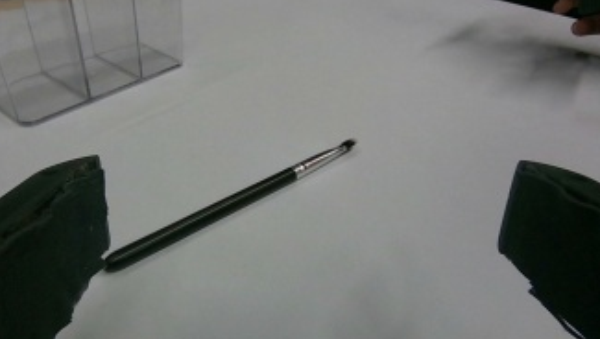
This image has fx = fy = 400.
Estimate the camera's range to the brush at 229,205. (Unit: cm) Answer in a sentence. The estimated depth of the brush at 229,205 from the camera is 19.0 cm.
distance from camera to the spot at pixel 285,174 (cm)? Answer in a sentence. The spot at pixel 285,174 has a depth from the camera of 21.2 cm.
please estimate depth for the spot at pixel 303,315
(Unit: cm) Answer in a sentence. The spot at pixel 303,315 is at a depth of 15.6 cm.
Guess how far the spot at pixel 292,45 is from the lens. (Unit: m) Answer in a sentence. The camera is separated from the spot at pixel 292,45 by 0.361 m.
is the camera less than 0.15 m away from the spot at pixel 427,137 no
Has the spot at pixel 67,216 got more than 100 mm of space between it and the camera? no
